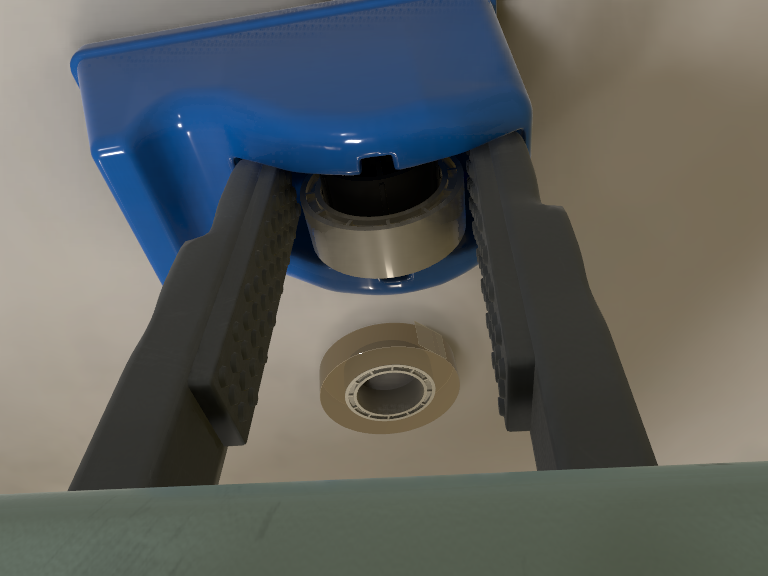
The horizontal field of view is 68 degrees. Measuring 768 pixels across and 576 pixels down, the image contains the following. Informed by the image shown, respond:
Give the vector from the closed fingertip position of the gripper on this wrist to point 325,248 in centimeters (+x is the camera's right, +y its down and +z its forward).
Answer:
(-1.1, 2.5, -1.6)

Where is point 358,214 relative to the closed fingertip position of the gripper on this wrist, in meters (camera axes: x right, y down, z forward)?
(-0.004, 0.019, -0.021)

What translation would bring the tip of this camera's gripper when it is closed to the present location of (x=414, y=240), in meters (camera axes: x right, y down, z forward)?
(0.006, 0.024, -0.023)

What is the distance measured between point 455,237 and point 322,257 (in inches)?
1.10

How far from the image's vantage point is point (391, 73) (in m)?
0.107

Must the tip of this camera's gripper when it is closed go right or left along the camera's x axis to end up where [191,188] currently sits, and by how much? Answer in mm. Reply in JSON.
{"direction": "left", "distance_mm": 41}

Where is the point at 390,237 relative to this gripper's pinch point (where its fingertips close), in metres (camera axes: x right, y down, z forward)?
(0.002, 0.024, -0.024)

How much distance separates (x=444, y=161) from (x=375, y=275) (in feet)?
0.099

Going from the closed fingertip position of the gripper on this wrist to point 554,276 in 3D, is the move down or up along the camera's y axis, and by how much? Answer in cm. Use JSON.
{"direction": "down", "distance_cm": 3.2}

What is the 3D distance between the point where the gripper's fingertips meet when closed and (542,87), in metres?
0.051

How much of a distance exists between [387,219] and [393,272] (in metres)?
0.011

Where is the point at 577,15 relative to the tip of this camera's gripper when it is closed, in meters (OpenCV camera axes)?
(0.048, -0.033, 0.008)

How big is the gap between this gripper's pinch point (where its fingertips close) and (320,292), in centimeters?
7.3

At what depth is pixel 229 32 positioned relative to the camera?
126 millimetres

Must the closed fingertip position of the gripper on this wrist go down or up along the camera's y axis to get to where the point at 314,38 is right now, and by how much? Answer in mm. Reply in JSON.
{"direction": "up", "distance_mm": 19}

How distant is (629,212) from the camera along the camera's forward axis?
181 mm

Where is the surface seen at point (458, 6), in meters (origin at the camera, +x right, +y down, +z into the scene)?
(0.016, -0.061, 0.122)

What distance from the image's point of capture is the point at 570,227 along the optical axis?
0.086m

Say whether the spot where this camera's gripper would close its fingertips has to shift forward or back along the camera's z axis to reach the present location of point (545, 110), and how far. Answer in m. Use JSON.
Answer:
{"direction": "forward", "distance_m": 0.024}

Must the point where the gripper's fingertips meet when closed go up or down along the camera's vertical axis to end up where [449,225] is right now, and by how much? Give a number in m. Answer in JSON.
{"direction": "down", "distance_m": 0.021}
